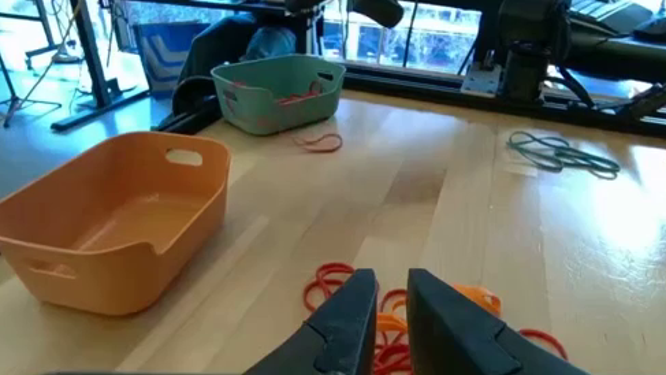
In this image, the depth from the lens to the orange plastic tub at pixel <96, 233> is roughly 33 cm.
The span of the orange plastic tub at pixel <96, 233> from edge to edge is 15 cm.
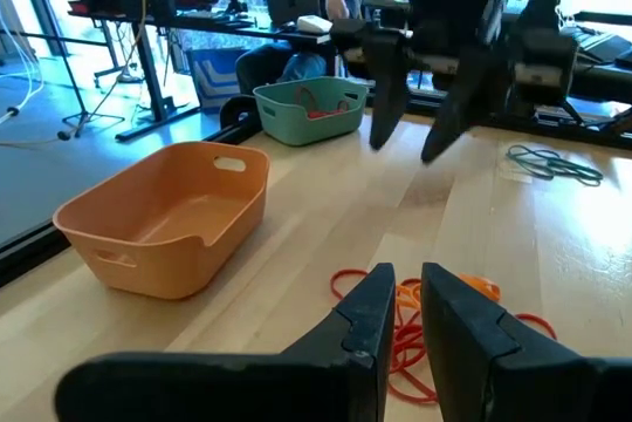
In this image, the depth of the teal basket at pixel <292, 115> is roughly 48 cm.
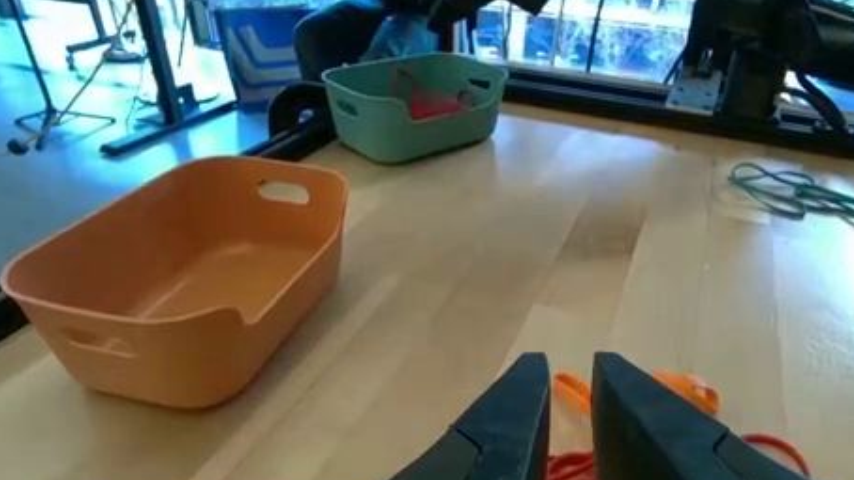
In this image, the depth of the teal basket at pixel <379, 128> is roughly 49 cm.
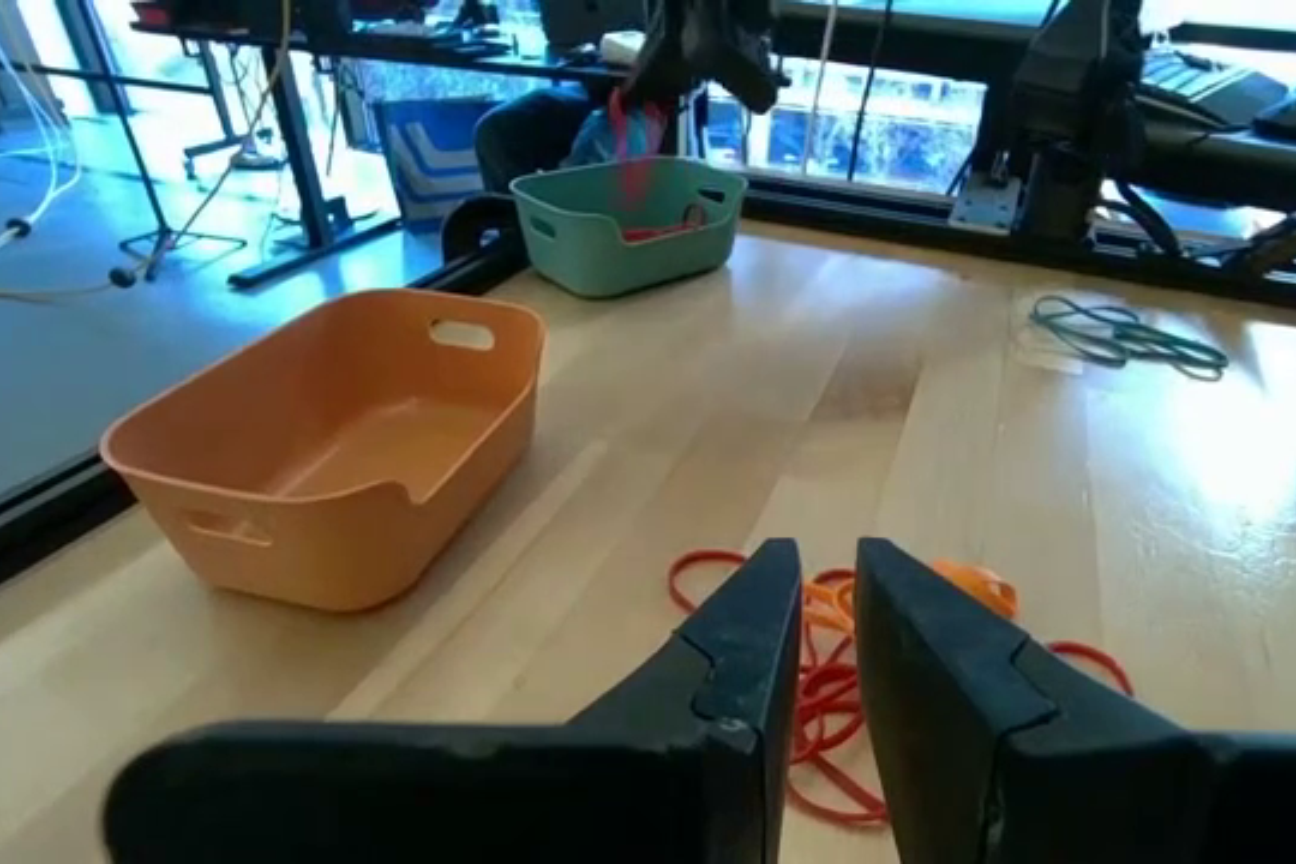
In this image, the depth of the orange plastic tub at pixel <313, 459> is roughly 34 cm.
